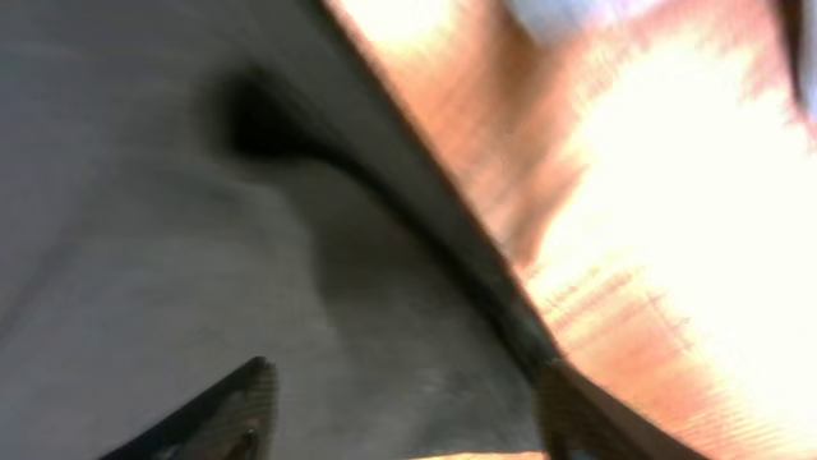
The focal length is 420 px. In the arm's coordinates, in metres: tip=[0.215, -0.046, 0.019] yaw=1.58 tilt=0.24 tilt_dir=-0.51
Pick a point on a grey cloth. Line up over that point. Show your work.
Grey cloth: at (188, 266)
Spot straight below the gripper: (417, 292)
Offset right in the image ≈ -0.070 m
Offset up in the image ≈ 0.000 m
Image right, in the arm's axes = (cos(yaw), sin(yaw)) = (cos(1.58), sin(1.58)) = (-0.009, 1.000)
Image up, in the arm's axes = (-sin(yaw), cos(yaw)) = (-1.000, -0.009)
Move = offset right × image right + offset up × image up = -0.070 × (-0.009, 1.000) + 0.000 × (-1.000, -0.009) = (0.001, -0.070) m
New position = tip + move = (0.215, -0.046) + (0.001, -0.070) = (0.216, -0.116) m
Distance to move = √(0.001² + (-0.070)²) = 0.070 m
Already lined up (within 0.02 m)? 0.070 ≥ 0.02, so no
